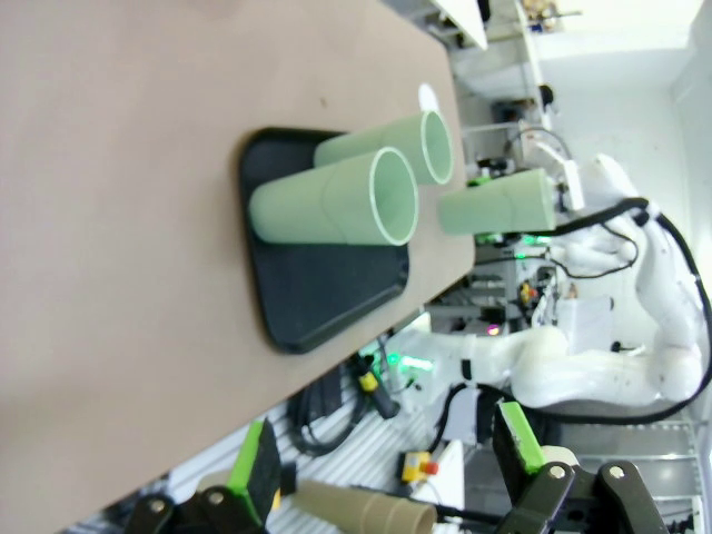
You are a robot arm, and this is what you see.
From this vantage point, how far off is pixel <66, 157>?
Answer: about 251 mm
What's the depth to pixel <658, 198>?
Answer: about 3341 mm
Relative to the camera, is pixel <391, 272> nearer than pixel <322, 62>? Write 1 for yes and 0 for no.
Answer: 0
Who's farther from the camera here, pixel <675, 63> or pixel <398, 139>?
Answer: pixel <675, 63>
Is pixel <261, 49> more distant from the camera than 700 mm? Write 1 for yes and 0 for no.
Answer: 0
